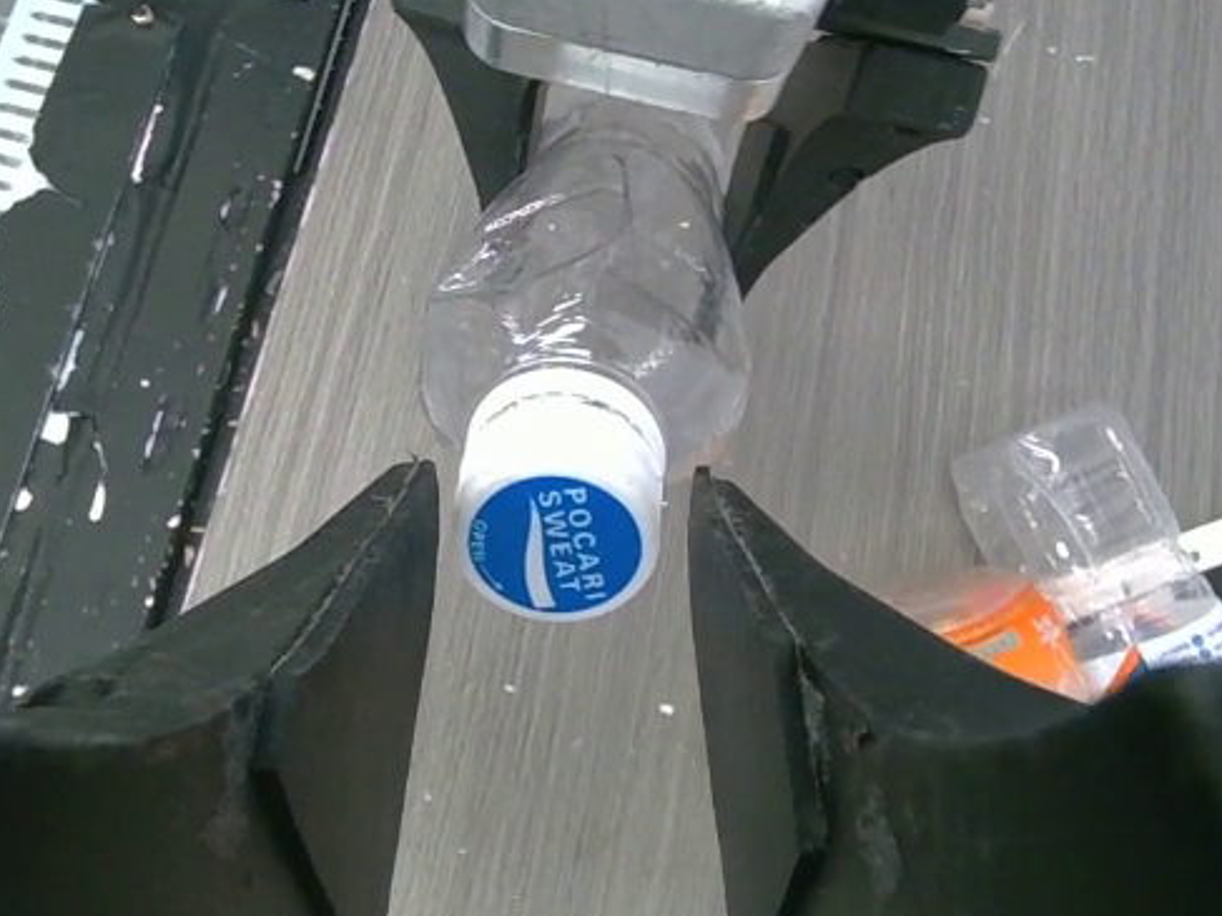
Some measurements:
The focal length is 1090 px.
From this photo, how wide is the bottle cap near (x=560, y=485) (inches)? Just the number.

1.1

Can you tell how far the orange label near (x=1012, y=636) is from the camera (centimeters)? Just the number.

37.8

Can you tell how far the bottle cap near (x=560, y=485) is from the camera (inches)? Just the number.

5.8

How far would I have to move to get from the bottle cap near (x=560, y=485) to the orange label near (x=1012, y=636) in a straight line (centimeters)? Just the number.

28.7

